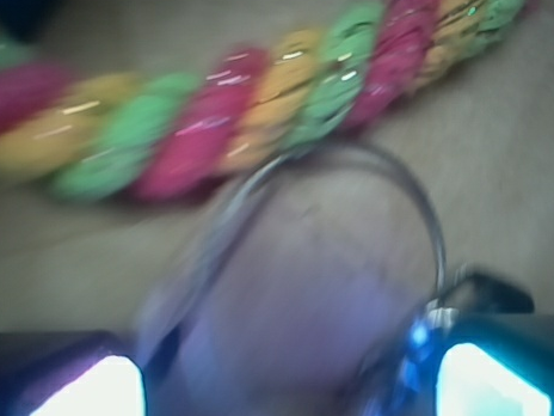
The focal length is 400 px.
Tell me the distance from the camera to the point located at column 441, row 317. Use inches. around 2.9 in
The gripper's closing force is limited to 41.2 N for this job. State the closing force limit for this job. 41.2 N
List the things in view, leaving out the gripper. Colourful twisted rope, thin grey curved loop
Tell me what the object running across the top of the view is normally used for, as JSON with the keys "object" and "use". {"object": "twisted multicoloured rope", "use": "tying, pulling or decorating"}
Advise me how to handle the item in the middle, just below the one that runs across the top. Grip its thin curved edge lightly so that it doesn't bend.
